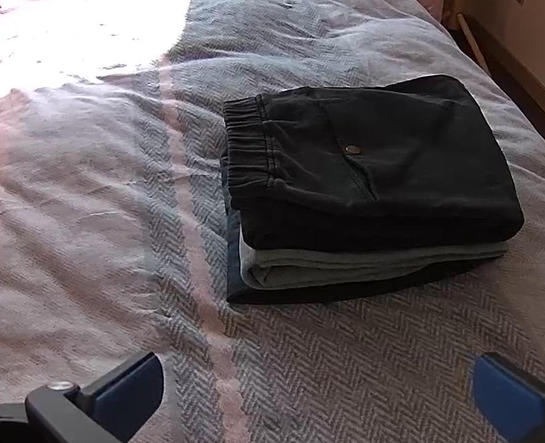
I want to know how far pixel (378, 186) is from the camera. Report lengths in meters.
=> About 0.482 meters.
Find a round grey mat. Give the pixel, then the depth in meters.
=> The camera can't see the round grey mat from here.
Does this frame include the grey folded garment?
=> yep
Give the pixel coordinates of the bed.
=> (30, 212)
